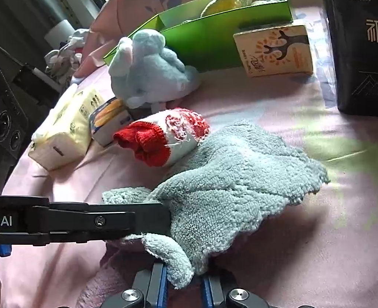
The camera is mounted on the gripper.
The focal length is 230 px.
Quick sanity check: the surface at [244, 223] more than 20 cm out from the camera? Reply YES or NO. NO.
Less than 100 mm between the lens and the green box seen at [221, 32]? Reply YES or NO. NO.
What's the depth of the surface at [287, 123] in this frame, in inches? ~6.4 in.
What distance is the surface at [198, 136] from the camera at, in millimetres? ~160 mm.
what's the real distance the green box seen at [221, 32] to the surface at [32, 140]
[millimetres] ~273 mm.
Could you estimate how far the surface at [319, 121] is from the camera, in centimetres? ~15.1 cm.
